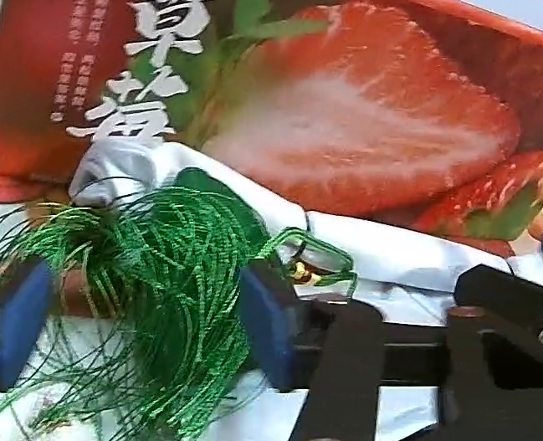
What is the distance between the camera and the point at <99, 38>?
About 21.0 centimetres.
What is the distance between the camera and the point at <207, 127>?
About 25.1 centimetres.
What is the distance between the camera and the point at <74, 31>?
About 20.6 centimetres.
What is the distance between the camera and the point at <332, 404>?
About 7.7 centimetres.
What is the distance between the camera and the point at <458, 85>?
About 26.1 centimetres.
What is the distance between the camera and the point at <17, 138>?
About 23.7 centimetres.
